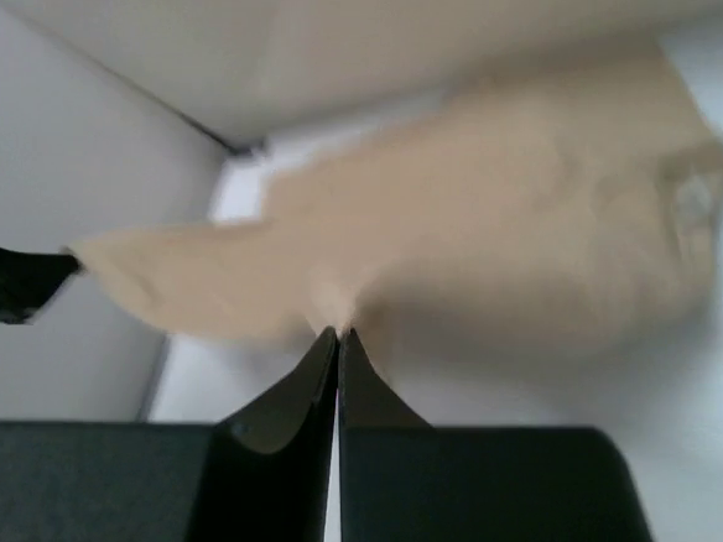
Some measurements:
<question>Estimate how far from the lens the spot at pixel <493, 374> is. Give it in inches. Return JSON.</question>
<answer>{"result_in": 18.9}</answer>
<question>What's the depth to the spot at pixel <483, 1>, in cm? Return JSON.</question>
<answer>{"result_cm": 52.7}</answer>
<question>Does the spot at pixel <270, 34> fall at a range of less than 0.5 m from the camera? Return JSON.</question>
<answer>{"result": false}</answer>
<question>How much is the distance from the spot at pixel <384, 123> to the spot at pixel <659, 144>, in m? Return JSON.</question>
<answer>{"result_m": 0.364}</answer>
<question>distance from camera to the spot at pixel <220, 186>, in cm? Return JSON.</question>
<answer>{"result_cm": 91.1}</answer>
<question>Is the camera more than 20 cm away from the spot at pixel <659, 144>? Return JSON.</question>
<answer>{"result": true}</answer>
